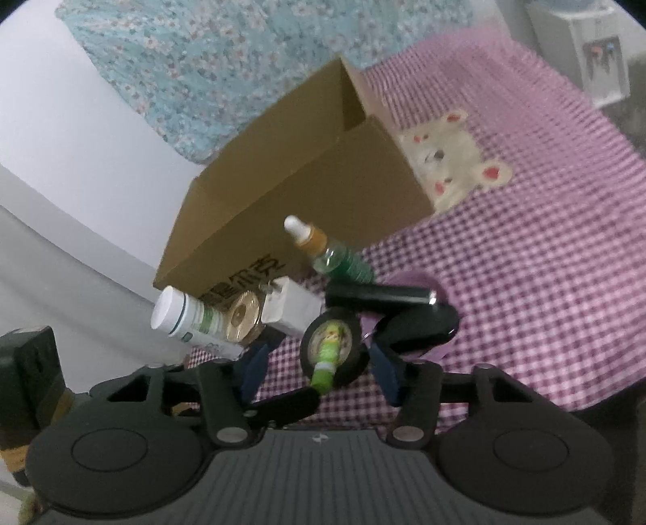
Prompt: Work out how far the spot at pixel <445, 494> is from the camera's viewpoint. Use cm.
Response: 3.8

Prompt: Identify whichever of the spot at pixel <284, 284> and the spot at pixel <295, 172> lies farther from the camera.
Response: spot at pixel <284, 284>

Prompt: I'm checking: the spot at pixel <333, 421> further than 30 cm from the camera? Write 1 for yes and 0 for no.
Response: 0

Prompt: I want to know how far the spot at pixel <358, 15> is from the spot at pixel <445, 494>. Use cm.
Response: 102.5

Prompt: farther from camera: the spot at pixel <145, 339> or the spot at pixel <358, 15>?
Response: spot at pixel <145, 339>

